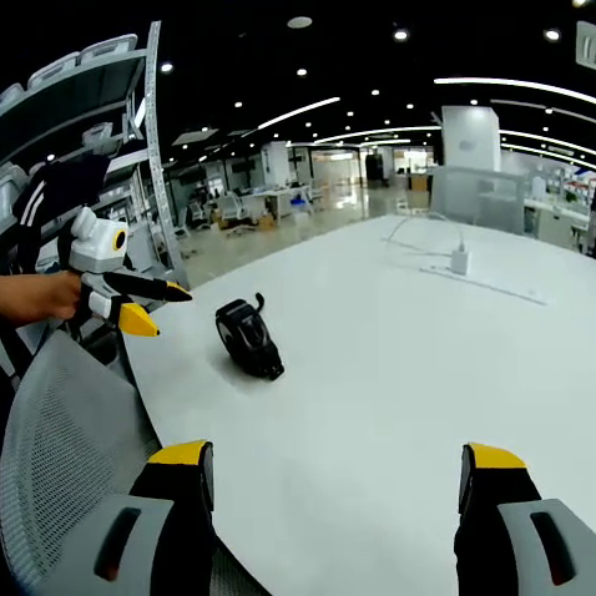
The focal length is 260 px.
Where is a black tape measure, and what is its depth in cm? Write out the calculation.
Position in the image: (243, 333)
Endpoints: (236, 299), (258, 376)
Span in pixels = √((258 − 236)² + (376 − 299)²) = 80 px
Real span ≈ 10.0 cm
Distance from the camera = focal length × real span / span in pixels = 260 × 10.0 / 80 = 32.5 cm
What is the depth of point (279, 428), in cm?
24.8
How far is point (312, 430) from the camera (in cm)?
24.3
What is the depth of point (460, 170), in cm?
97.9
